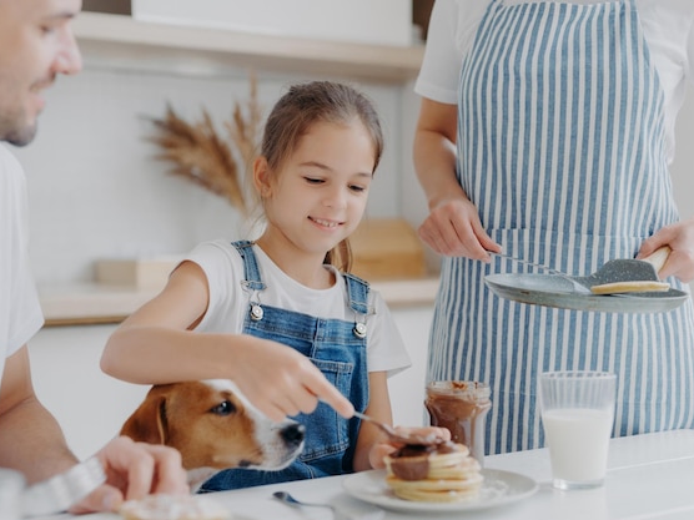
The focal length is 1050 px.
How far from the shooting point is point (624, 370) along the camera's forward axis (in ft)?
4.85

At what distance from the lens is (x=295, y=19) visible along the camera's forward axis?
2803mm

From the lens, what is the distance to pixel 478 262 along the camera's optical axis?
5.08 ft

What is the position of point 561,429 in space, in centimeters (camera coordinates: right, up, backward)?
(23, -18, -112)

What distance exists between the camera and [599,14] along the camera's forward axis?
1.53 meters

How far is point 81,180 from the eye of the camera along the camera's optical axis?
2858mm

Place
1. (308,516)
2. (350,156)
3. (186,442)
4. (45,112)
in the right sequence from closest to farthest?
(308,516)
(186,442)
(350,156)
(45,112)

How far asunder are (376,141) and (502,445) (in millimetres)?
475

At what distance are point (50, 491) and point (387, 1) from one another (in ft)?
7.05

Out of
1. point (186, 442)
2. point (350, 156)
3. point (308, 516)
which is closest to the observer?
point (308, 516)

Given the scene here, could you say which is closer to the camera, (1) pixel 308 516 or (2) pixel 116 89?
(1) pixel 308 516

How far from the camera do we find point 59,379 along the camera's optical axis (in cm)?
235

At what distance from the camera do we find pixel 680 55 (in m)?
1.53

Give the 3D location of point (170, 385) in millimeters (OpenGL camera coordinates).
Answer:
(-203, -145, -1215)

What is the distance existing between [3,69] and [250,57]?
202cm

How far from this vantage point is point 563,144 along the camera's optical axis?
1.53 metres

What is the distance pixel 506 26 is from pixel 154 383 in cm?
79

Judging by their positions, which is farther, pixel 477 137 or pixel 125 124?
pixel 125 124

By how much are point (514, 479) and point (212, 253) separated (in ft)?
1.77

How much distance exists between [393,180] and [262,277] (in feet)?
6.49

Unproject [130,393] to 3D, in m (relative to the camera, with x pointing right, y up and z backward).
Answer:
(-0.50, -0.31, -2.44)

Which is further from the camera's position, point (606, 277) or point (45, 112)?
point (45, 112)

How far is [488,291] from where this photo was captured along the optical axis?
5.05 feet
